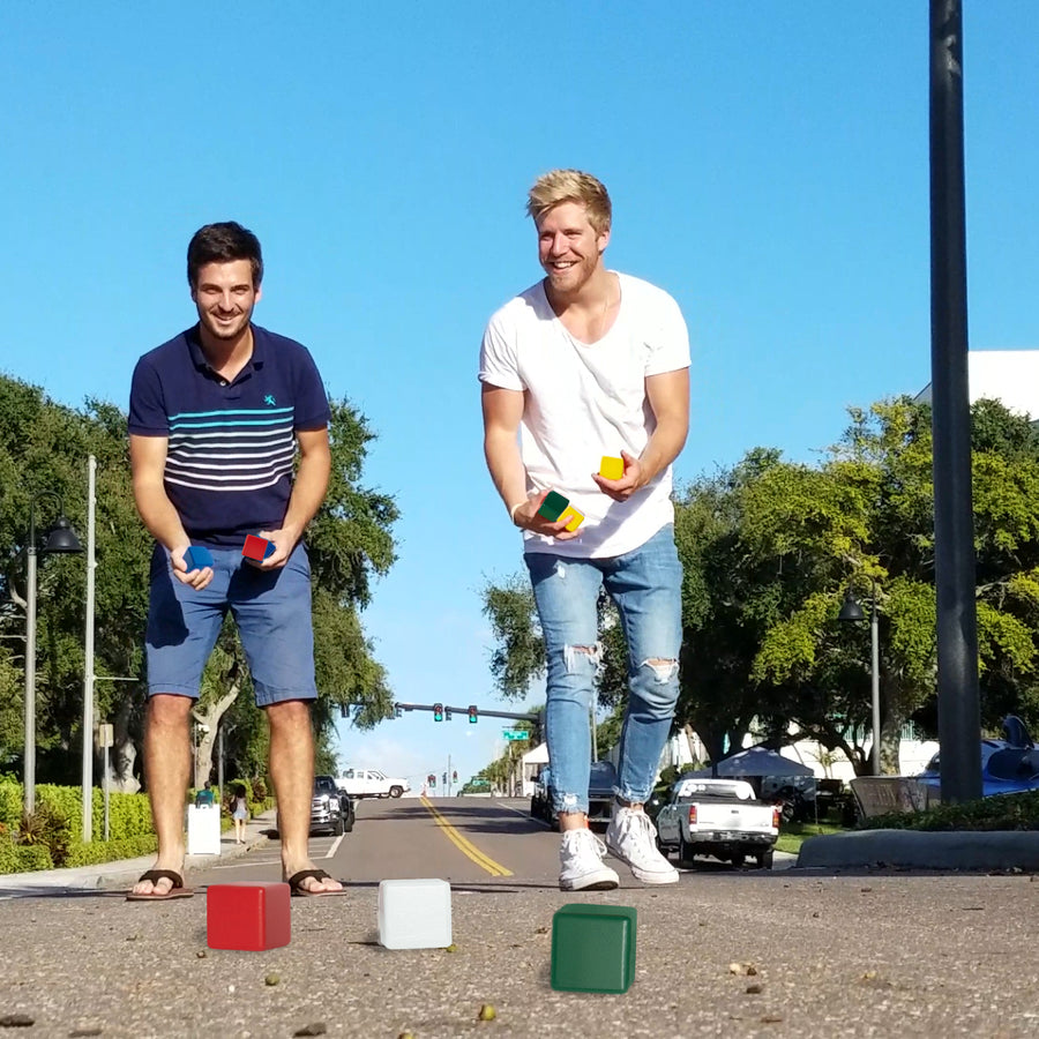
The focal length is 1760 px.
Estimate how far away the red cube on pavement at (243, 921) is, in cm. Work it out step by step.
Edges: (206, 916), (291, 917)
Actual size: about 20.5 cm
Apparent size = sqrt((291 - 206)^2 + (917 - 916)^2) = 85 px
Distance from the camera = focal length * actual size / apparent size = 1760 * 20.5 / 85 = 424.5 cm
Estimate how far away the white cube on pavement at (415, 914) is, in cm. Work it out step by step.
Edges: (377, 914), (452, 914)
Actual size: about 17.9 cm
Apparent size = 452 - 377 = 75 px
Distance from the camera = focal length * actual size / apparent size = 1760 * 17.9 / 75 = 420.1 cm
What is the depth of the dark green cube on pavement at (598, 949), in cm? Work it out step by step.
Edges: (593, 904), (593, 993)
Actual size: about 17.6 cm
Apparent size = 993 - 904 = 89 px
Distance from the camera = focal length * actual size / apparent size = 1760 * 17.6 / 89 = 348.0 cm
